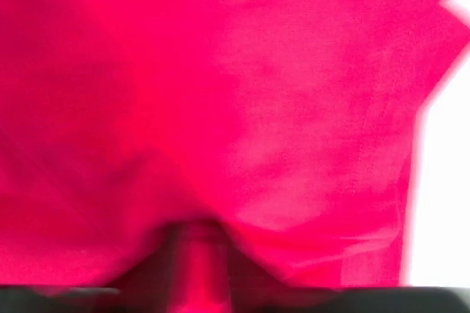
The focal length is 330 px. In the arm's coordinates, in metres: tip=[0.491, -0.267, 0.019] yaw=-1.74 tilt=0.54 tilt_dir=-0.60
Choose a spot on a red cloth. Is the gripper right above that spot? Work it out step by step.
Red cloth: at (183, 106)
Where the gripper would land: (198, 225)
Offset right in the picture: about -0.007 m
Offset up in the picture: about 0.055 m
Picture right, in the arm's axes = (cos(yaw), sin(yaw)) = (cos(-1.74), sin(-1.74)) = (-0.168, -0.986)
Picture up, in the arm's axes = (-sin(yaw), cos(yaw)) = (0.986, -0.168)
Move = offset right * picture right + offset up * picture up = -0.007 * (-0.168, -0.986) + 0.055 * (0.986, -0.168) = (0.055, -0.002) m
Goal = tip + move = (0.491, -0.267) + (0.055, -0.002) = (0.546, -0.269) m
Distance to move = sqrt(0.055^2 + (-0.002)^2) = 0.055 m
Lined up (within 0.02 m)? 0.055 >= 0.02, so no
